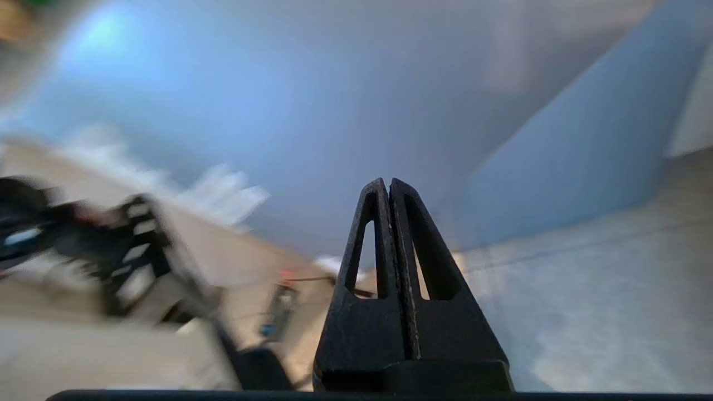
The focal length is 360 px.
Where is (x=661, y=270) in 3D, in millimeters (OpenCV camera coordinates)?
(746, 166, 865)

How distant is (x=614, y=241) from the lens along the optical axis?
936mm

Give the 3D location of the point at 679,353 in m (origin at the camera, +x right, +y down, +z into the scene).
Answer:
(0.732, 0.342, 0.803)

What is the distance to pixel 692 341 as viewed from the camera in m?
0.797

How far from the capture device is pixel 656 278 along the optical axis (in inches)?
34.14

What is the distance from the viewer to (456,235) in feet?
3.378

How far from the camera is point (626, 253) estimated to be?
0.914m

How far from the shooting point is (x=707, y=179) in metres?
0.868

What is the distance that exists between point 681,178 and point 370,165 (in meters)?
0.823

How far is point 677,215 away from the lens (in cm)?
88.0

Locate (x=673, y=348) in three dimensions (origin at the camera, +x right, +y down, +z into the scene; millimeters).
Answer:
(726, 334, 810)

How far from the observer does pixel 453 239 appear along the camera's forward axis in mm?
1042

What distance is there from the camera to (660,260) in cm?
87.2
